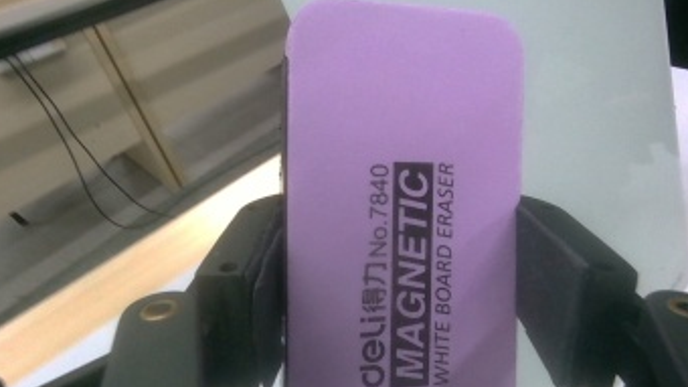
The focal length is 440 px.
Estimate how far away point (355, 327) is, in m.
0.08
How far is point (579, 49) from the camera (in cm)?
20.5
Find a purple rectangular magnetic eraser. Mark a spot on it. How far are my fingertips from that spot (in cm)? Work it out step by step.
Where the fingertips would meet: at (391, 230), depth ≈ 11.4 cm
Purple rectangular magnetic eraser: at (403, 124), depth ≈ 8.2 cm
Forward = object depth - fingertip depth = 8.2 - 11.4 = -3.2 cm
Right of the fingertips ≈ 0.0 cm
Down from the fingertips ≈ -2.2 cm
Total distance = sqrt(forward^2 + right^2 + down^2) = sqrt((-3.2)^2 + 0.0^2 + (-2.2)^2) = 3.9 cm
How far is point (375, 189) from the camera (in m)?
0.08
